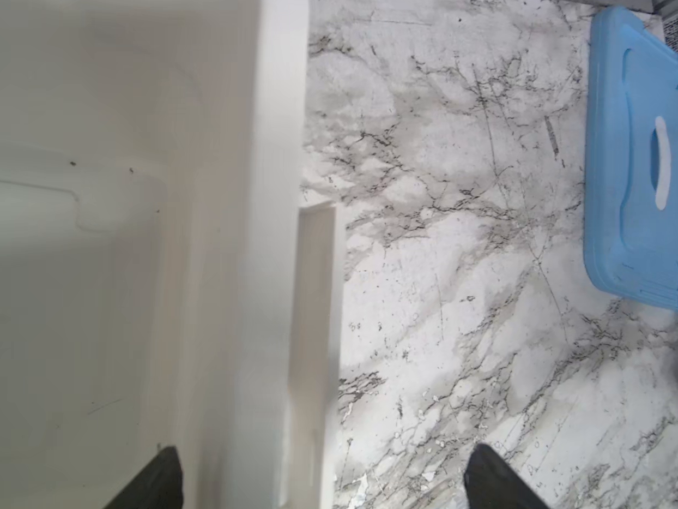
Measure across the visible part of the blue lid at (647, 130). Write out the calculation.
Physical size ≈ 32.5 cm
Opposite edges: (647, 31), (647, 303)
Apparent size = 303 - 31 = 272 px
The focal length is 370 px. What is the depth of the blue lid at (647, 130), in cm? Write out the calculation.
Depth = focal length × physical size / apparent size = 370 × 32.5 / 272 = 44.2 cm
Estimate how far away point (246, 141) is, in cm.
8.7
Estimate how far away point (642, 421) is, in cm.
42.8
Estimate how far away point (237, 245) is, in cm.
8.4
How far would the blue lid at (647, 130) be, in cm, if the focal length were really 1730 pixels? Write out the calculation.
Depth = focal length × physical size / apparent size = 1730 × 32.5 / 272 = 206.7 cm
